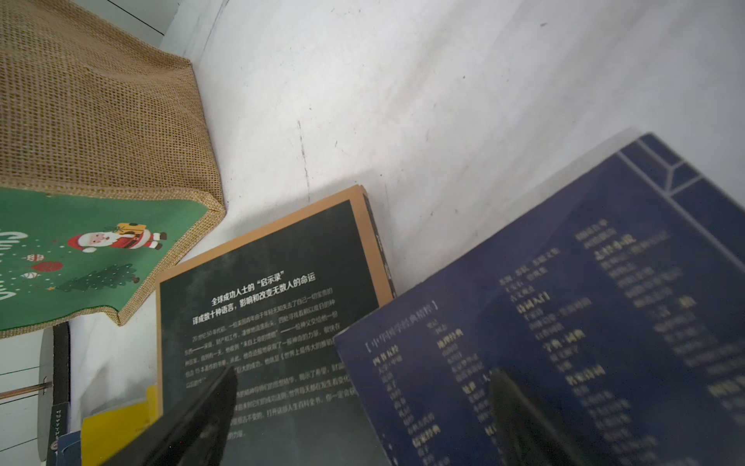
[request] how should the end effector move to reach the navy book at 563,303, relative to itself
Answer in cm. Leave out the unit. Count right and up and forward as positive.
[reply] 6.3, 3.3, 0.2
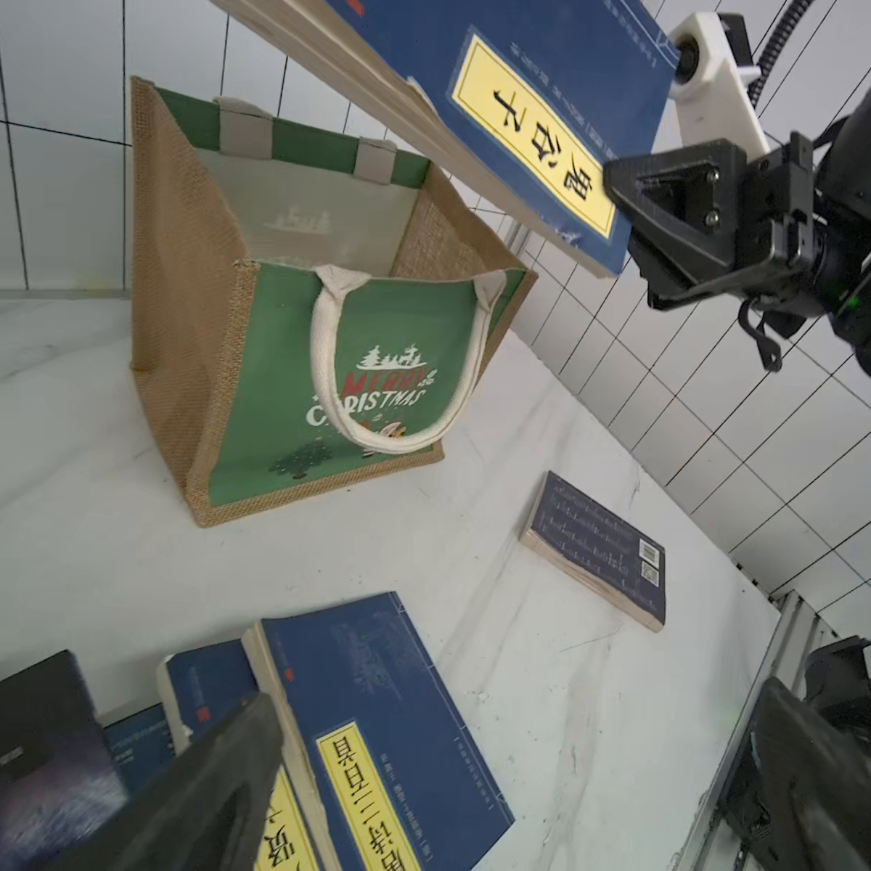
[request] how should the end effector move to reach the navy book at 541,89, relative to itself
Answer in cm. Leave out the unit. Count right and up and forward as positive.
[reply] 1.4, 11.8, 18.5
